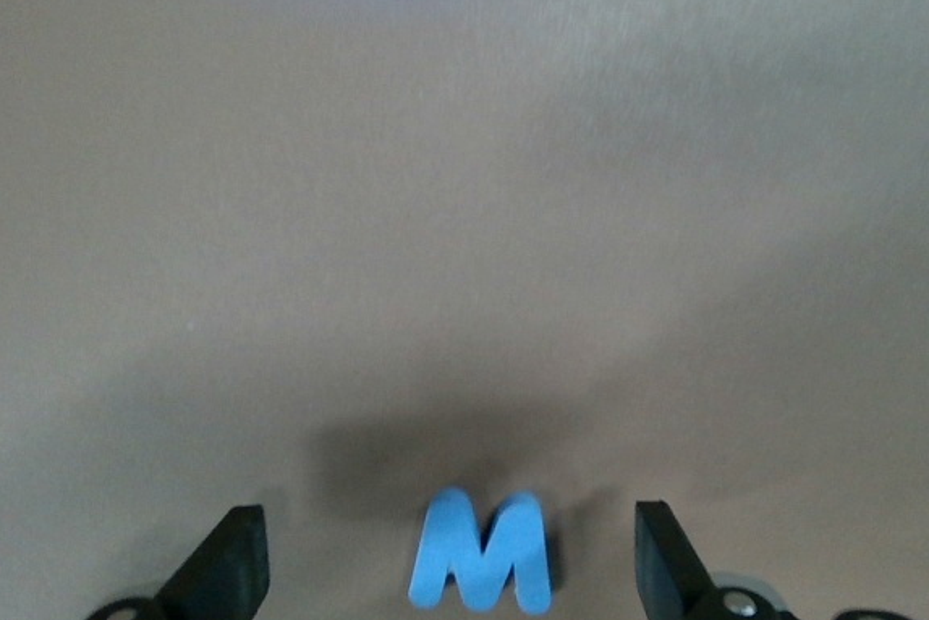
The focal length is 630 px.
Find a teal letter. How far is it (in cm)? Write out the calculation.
Position in the image: (449, 547)
Edge pixels: (420, 546), (546, 554)
Size in pixels = √((546 - 420)² + (554 - 546)²) = 126 px
Real size ≈ 3.5 cm
Depth = focal length · real size / size in pixels = 630 · 3.5 / 126 = 17.5 cm
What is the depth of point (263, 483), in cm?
17.9
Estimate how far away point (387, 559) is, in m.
0.181
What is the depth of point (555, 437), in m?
0.174
